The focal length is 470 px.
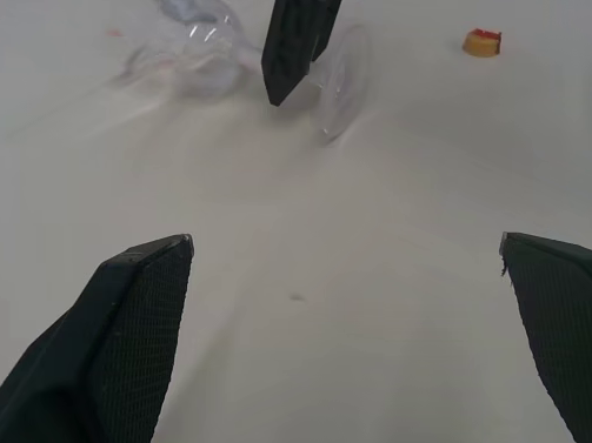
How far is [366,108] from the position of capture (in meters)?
0.298

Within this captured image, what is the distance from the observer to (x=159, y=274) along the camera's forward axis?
0.083m

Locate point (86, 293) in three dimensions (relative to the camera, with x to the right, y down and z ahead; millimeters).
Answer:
(-31, 11, 70)

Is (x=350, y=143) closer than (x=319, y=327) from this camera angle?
No

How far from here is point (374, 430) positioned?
14.3 centimetres

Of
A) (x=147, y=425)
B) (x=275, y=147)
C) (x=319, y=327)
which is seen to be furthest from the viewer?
(x=275, y=147)

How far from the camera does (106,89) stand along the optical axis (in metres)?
0.321

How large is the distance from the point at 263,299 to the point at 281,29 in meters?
0.161

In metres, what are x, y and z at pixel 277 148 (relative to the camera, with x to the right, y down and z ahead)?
(-0.011, -0.043, 0.271)

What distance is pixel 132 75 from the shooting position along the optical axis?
333mm

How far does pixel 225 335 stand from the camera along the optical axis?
18.3cm

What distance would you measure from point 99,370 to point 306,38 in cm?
24.0

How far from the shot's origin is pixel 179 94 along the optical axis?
313mm

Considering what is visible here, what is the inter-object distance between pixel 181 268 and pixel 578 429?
0.076 metres

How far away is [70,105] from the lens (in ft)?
1.013

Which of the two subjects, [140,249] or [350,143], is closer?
[140,249]

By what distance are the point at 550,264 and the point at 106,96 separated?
305mm

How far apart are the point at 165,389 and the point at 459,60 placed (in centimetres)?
35.0

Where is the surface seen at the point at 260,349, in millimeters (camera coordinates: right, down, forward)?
(-13, 49, 177)

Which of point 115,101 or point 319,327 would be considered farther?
point 115,101

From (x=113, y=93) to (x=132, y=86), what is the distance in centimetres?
1.4

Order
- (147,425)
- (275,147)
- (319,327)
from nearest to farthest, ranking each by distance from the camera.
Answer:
1. (147,425)
2. (319,327)
3. (275,147)

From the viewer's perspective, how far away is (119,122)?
0.960 feet
